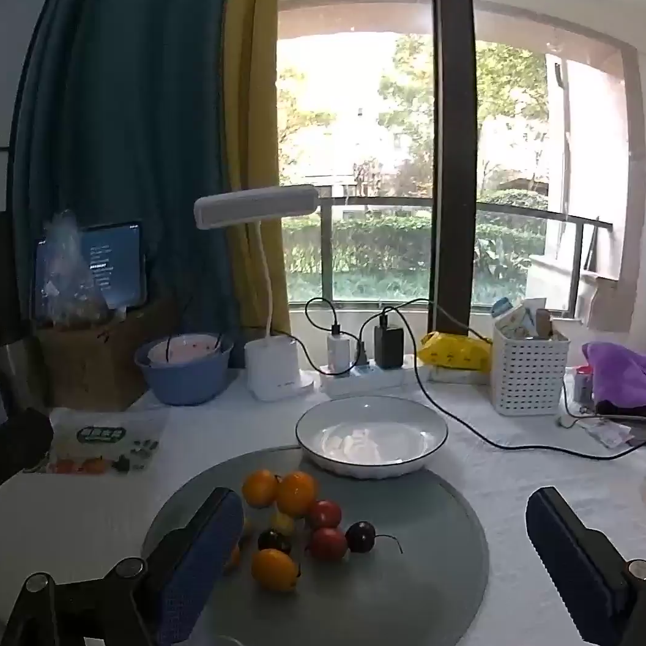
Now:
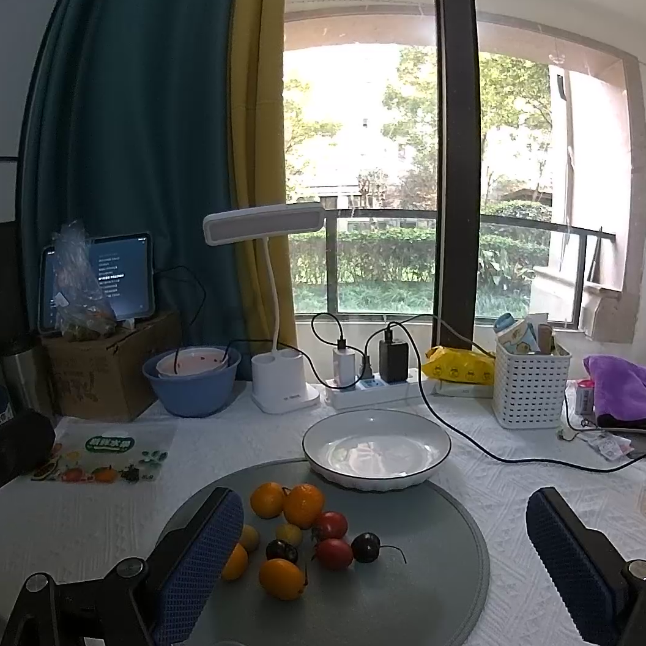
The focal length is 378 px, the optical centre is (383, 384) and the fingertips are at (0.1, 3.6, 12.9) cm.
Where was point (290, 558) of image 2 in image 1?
[283, 549]
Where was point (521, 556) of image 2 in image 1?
[522, 546]
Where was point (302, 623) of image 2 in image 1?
[296, 616]
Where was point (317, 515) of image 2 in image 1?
[310, 503]
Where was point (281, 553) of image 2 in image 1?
[274, 544]
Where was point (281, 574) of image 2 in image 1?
[274, 565]
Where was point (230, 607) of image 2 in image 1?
[222, 600]
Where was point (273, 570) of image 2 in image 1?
[266, 561]
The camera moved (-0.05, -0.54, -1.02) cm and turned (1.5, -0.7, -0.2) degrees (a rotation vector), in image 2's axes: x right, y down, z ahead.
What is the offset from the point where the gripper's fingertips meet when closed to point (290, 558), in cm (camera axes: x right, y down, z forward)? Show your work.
Same point in image 1: (283, 549)
Lens distortion: too large to triangulate
Depth ≈ 28.8 cm
Right of the camera ≈ -7.9 cm
Down from the camera ≈ 14.8 cm
From the fingertips = (right, down, depth) − fingertips = (-7.9, 14.8, 28.8) − (0.1, 3.6, 12.9) = (-8.0, 11.2, 15.9) cm
Between the fingers? no
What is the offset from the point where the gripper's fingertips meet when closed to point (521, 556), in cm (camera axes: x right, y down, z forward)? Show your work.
Same point in image 1: (522, 546)
Lens distortion: too large to triangulate
Depth ≈ 30.6 cm
Right of the camera ≈ 12.8 cm
Down from the camera ≈ 15.9 cm
From the fingertips = (right, down, depth) − fingertips = (12.8, 15.9, 30.6) − (0.1, 3.6, 12.9) = (12.7, 12.3, 17.7) cm
Between the fingers? no
